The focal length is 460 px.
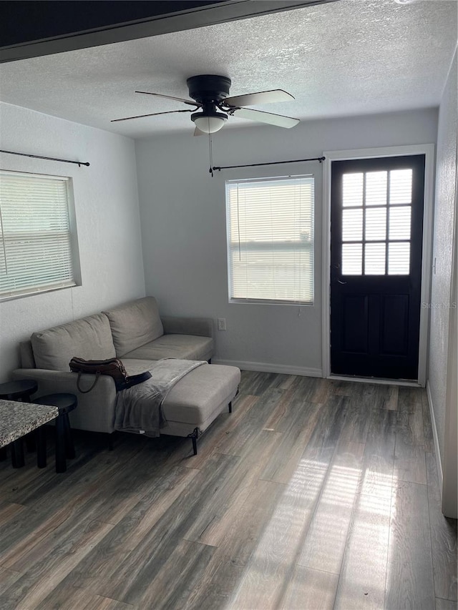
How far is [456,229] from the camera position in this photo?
2381 millimetres

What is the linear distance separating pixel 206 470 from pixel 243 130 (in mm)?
3223

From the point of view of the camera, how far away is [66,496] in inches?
108

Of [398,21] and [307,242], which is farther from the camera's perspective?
[307,242]

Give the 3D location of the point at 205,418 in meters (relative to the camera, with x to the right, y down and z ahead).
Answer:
(-0.16, 0.78, 3.16)

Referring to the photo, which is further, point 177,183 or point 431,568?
point 177,183

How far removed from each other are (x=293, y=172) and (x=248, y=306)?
1420 mm

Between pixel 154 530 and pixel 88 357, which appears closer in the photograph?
pixel 154 530

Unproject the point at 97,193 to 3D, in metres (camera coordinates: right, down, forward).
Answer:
(-1.26, -1.07, 4.42)

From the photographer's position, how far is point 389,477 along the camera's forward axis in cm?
286

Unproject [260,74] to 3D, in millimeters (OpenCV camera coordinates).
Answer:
(200, -1449, 2900)

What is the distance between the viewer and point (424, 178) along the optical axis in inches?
159

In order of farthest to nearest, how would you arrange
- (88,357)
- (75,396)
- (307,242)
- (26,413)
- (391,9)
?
(307,242), (88,357), (75,396), (391,9), (26,413)

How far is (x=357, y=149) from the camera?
4.20m

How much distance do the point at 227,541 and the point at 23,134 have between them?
10.6ft

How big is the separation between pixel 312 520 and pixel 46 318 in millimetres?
2623

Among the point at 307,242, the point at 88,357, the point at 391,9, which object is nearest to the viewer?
the point at 391,9

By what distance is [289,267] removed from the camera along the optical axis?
15.4 feet

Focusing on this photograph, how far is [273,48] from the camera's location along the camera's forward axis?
8.09 feet

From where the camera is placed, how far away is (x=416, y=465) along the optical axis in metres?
2.99

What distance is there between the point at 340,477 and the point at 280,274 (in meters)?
2.33

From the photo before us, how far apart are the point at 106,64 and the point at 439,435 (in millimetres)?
3066

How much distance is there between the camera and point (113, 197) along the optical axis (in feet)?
15.3
